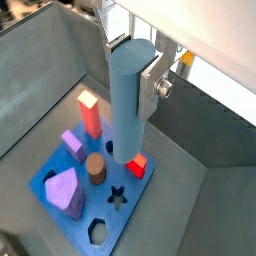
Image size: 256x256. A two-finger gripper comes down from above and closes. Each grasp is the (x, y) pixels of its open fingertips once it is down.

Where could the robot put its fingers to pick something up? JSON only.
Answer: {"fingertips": [[84, 162], [107, 181]]}

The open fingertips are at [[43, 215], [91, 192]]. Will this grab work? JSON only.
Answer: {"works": true}

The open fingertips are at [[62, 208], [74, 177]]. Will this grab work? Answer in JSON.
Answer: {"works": false, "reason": "too_narrow"}

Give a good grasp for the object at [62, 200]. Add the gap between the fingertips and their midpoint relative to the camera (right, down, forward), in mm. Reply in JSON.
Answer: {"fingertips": [[52, 217], [84, 174]], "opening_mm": 79, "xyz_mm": [-106, 95, 295]}

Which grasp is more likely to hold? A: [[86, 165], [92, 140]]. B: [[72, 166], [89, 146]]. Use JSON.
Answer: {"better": "B", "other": "slips"}

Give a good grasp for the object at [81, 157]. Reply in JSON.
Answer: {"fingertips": [[67, 157], [81, 140]]}

